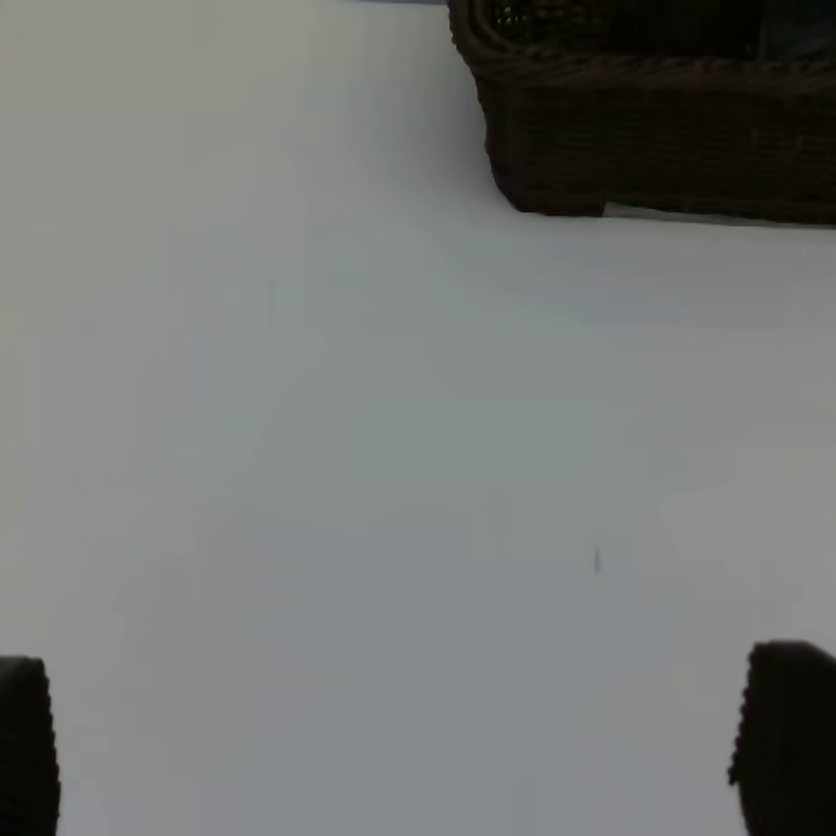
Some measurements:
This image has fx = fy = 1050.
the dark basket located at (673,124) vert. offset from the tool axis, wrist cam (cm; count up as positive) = 1.4
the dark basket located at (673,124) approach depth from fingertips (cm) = 38.0
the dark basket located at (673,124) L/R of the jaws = right
